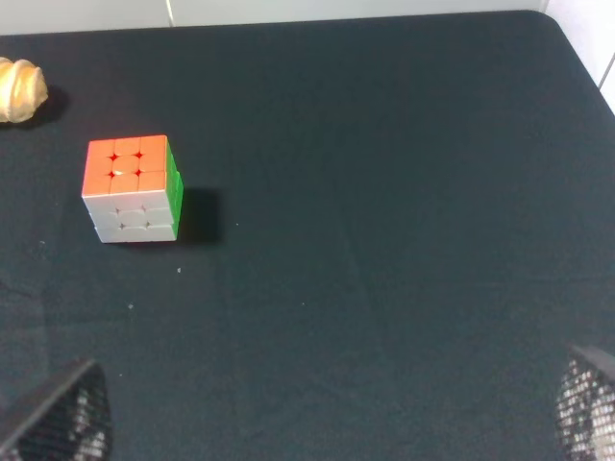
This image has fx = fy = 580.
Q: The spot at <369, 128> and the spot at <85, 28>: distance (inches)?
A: about 13 in
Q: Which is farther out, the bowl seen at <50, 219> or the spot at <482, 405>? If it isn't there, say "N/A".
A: N/A
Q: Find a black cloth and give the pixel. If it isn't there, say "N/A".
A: <384, 192>
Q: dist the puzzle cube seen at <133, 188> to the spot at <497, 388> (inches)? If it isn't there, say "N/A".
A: about 11 in
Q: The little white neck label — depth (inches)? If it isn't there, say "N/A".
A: N/A
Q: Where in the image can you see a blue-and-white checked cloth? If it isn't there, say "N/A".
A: N/A
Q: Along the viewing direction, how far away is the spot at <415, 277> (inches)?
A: about 17 in
